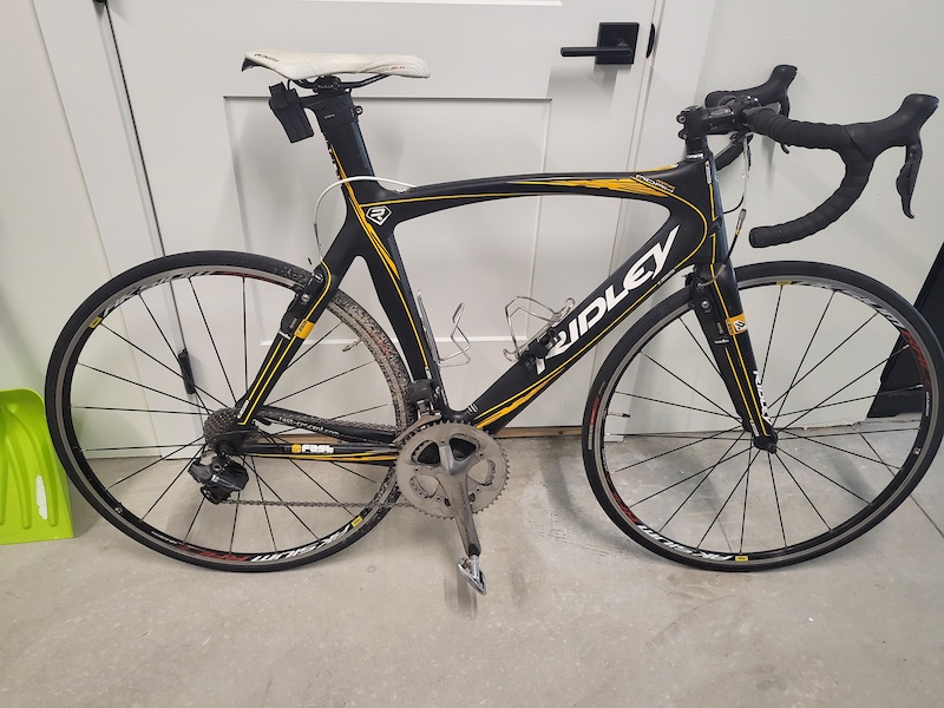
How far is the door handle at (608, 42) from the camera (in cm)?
125.0
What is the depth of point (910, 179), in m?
0.942
